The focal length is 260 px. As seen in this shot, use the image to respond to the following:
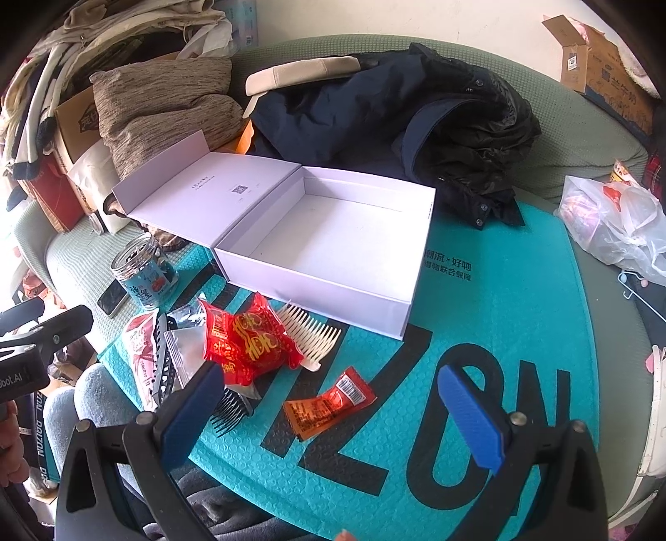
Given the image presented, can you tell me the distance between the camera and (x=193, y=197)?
33.1 centimetres

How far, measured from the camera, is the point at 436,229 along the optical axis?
1.196 ft

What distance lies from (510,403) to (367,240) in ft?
0.90

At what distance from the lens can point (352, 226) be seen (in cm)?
36.7

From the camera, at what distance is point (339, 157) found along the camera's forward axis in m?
0.36

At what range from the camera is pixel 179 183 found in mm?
362

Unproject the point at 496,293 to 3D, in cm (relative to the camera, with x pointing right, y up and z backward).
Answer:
(21.5, -0.8, -28.3)

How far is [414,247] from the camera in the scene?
1.100 feet

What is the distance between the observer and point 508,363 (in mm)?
224

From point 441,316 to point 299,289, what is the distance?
0.16 meters

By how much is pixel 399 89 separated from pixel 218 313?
384mm

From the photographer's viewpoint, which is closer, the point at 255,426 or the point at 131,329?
the point at 255,426

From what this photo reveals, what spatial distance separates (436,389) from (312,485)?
0.14 m

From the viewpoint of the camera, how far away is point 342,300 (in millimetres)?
243

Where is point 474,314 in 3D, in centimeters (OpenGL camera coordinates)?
(16.9, -3.2, -26.7)

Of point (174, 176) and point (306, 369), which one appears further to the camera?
point (174, 176)

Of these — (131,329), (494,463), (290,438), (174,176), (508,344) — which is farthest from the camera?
(174,176)
